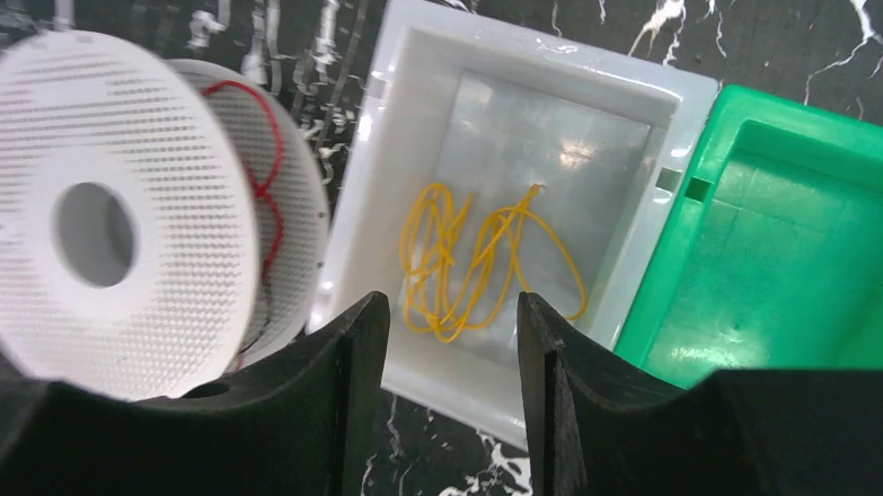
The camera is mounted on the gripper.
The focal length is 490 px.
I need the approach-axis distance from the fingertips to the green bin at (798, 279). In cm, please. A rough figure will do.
5
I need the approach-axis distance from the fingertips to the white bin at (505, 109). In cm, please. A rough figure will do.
13
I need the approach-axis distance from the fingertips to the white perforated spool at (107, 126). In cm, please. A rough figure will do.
11
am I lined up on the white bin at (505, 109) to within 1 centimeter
no
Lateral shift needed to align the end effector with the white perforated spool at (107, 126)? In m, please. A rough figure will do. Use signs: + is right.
-0.17
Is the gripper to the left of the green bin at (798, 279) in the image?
yes
